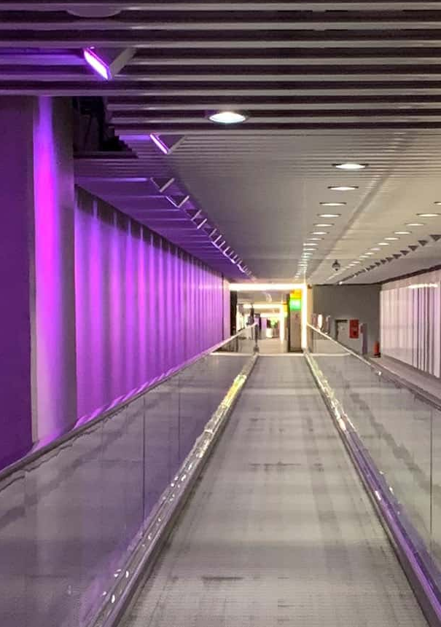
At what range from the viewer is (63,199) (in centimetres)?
850

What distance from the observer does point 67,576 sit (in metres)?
4.28

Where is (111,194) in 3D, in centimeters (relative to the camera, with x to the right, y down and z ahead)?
(-134, -147, 1280)

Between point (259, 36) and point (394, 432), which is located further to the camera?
point (394, 432)

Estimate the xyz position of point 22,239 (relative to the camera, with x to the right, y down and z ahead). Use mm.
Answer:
(-1349, -507, 7105)

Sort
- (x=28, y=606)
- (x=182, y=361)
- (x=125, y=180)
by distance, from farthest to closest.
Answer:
(x=182, y=361)
(x=125, y=180)
(x=28, y=606)

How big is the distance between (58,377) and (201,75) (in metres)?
3.01

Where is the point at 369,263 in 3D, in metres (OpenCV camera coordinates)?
(4.05, -1.36, 27.73)

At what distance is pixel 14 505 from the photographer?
3476 mm

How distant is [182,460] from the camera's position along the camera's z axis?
873 centimetres

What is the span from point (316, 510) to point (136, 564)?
240 centimetres

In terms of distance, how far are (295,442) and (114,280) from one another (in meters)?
6.07

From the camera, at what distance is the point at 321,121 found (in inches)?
287

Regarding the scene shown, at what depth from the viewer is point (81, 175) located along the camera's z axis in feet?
35.4

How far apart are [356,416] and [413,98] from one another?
480cm

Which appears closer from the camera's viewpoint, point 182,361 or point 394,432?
point 394,432

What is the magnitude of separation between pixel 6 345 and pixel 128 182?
14.1 feet

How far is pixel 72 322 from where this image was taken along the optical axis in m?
8.80

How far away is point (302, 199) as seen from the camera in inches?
459

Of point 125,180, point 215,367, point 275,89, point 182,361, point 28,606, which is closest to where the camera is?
point 28,606

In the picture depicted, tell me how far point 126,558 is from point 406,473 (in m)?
2.23

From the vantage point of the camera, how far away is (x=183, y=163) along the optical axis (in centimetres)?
909
